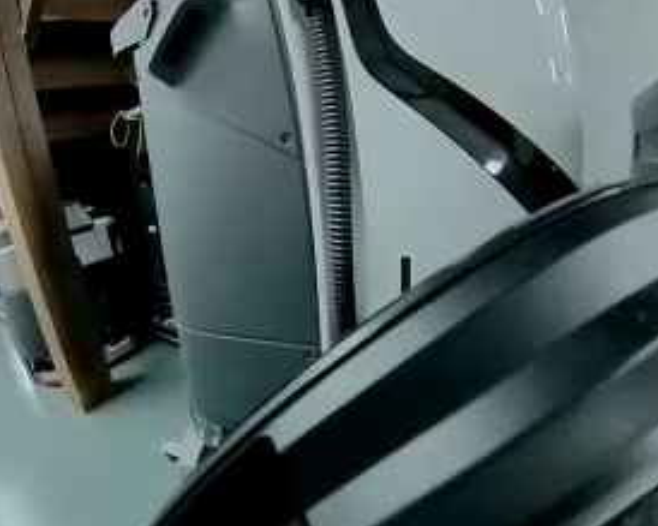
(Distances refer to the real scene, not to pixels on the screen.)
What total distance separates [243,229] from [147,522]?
0.701 meters

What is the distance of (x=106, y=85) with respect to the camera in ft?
4.098

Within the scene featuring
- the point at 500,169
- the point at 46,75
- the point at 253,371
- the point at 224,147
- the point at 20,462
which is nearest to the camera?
the point at 500,169

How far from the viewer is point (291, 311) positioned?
0.540 meters

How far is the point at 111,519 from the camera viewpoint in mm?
606

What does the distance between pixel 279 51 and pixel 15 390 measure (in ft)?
5.262

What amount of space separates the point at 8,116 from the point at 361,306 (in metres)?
1.093

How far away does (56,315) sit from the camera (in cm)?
92.4

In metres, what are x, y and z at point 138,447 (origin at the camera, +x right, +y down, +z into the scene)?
(-0.536, 0.528, 0.860)

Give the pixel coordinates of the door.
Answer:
[548, 411]

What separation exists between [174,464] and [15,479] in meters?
0.526

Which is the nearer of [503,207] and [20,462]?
[503,207]

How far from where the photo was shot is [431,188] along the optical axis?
46.3cm

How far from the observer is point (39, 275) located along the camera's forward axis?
880 millimetres

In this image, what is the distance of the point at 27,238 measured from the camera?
2.795 ft

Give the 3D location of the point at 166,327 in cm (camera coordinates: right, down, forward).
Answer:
(-71.0, 26.8, 150.6)

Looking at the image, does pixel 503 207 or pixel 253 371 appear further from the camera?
pixel 253 371

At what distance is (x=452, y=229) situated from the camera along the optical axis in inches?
18.38
